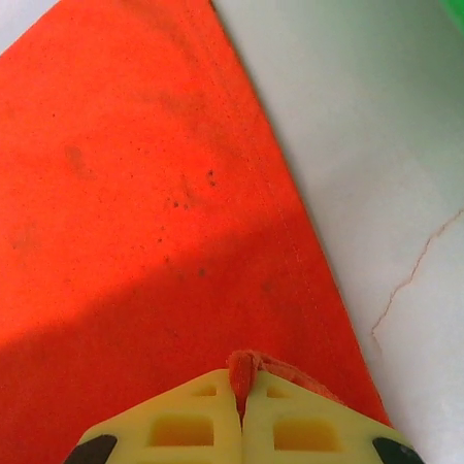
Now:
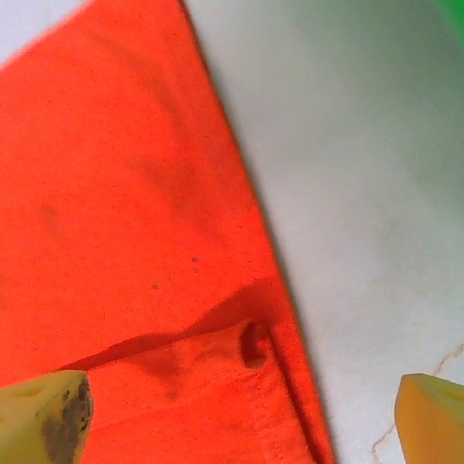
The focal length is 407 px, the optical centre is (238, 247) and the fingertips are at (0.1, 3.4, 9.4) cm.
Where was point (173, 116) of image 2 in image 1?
[183, 51]
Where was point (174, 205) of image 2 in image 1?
[189, 127]
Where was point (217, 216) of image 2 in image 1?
[228, 130]
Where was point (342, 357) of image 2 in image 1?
[344, 247]
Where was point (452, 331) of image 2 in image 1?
[433, 214]
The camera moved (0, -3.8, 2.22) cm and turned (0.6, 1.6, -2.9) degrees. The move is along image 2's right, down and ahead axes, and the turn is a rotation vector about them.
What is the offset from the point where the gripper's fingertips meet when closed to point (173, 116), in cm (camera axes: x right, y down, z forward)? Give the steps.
In image 1: (183, 51)
Lens distortion: small
Corrected for the turn = (183, 51) rotated by (-0.6, -1.6, 2.9) degrees = (182, 53)
Shift in y = 53 - 116 = -63 px
Pixels from centre = 53 - 247 = -194 px
Depth = (focal length * move down - pixels from centre * move ahead) / shift = (407 * (-3.8) - (-194) * 2.22) / (-63) = (-1546.6 - (-430.68)) / (-63) = -1115.92 / (-63) = 17.7 cm
Right of the camera = (x - centre x) * depth / focal length = (173 - 238) * 17.7 / 407 = -2.8 cm
Down from the camera = (y - centre y) * depth / focal length = (116 - 247) * 17.7 / 407 = -5.7 cm
Offset = (right, down, depth) - fingertips = (-2.8, -5.7, 17.7) - (0.1, 3.4, 9.4) = (-2.9, -9.1, 8.3) cm
Between the fingers? no
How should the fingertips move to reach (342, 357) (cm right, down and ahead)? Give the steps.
In image 1: (344, 247)
Lens distortion: small
Corrected for the turn = (344, 247) rotated by (-0.6, -1.6, 2.9) degrees = (332, 256)
Shift in y = 256 - 357 = -101 px
Pixels from centre = 256 - 247 = 9 px
Depth = (focal length * move down - pixels from centre * move ahead) / shift = (407 * (-3.8) - 9 * 2.22) / (-101) = (-1546.6 - 19.98) / (-101) = -1566.58 / (-101) = 15.5 cm
Right of the camera = (x - centre x) * depth / focal length = (342 - 238) * 15.5 / 407 = 4.0 cm
Down from the camera = (y - centre y) * depth / focal length = (357 - 247) * 15.5 / 407 = 4.2 cm
Offset = (right, down, depth) - fingertips = (4.0, 4.2, 15.5) - (0.1, 3.4, 9.4) = (3.9, 0.8, 6.1) cm
Between the fingers? no
